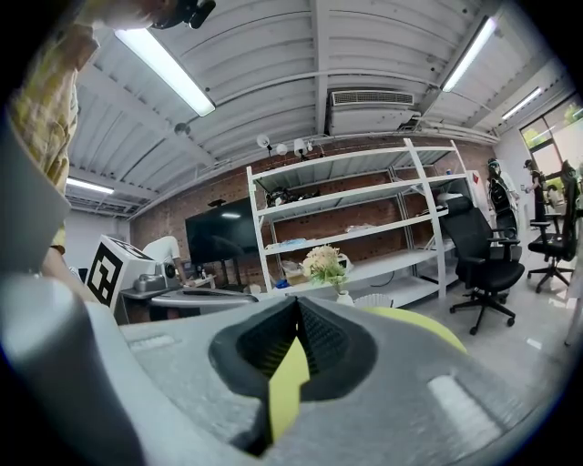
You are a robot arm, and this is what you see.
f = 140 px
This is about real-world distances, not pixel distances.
point-to-point distance the spot at pixel 354,232–the spot at pixel 219,246	6 ft
point-to-point distance the spot at pixel 302,199–the spot at pixel 280,274	4 ft
point-to-point distance the spot at pixel 327,234–the spot at pixel 264,281	4 ft
the spot at pixel 219,246 camera range	6 ft
depth of the spot at pixel 327,234	7 ft
the spot at pixel 280,274 z distance from camera	7 ft
the spot at pixel 264,281 z-depth	7 ft
